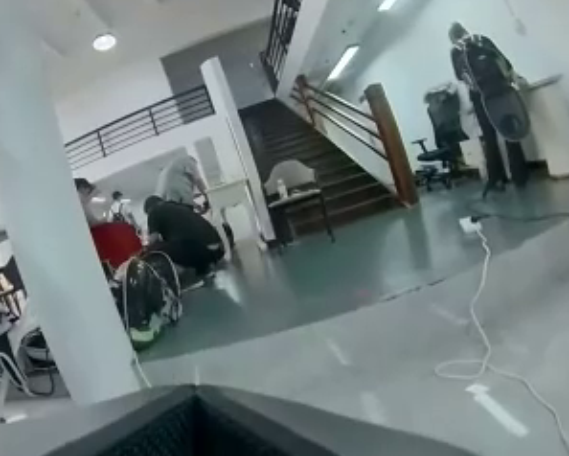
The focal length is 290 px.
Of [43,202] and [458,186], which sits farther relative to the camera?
[458,186]

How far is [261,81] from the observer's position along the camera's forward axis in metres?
5.88

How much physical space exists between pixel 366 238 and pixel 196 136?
4615 millimetres

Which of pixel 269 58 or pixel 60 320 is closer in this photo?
pixel 60 320

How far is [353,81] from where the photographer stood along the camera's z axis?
480.7cm

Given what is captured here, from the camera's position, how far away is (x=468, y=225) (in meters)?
1.53

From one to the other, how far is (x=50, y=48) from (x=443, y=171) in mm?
7320

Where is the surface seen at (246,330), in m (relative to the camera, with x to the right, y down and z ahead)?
(-0.138, 0.400, 1.088)

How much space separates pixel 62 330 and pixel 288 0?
4696 mm

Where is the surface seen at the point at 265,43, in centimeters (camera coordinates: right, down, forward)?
(-23.6, -400.1, 576.4)

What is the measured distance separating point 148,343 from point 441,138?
137.22 inches

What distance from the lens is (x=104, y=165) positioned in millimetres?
5365

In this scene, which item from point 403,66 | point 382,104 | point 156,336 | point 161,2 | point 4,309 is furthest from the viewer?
point 161,2

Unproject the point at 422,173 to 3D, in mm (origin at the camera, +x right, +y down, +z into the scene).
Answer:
(1758, -680, 3673)

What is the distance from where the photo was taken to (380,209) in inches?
114.14

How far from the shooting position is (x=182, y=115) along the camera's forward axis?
5.58 meters

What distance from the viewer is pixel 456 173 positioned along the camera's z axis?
10.545ft

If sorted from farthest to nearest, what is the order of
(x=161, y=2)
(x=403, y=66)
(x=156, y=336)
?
1. (x=161, y=2)
2. (x=403, y=66)
3. (x=156, y=336)

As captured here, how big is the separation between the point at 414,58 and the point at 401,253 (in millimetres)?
3049

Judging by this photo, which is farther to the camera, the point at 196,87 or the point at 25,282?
the point at 196,87

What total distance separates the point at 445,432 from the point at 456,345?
0.41 metres

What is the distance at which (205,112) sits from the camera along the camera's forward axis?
5.67m

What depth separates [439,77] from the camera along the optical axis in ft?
10.25
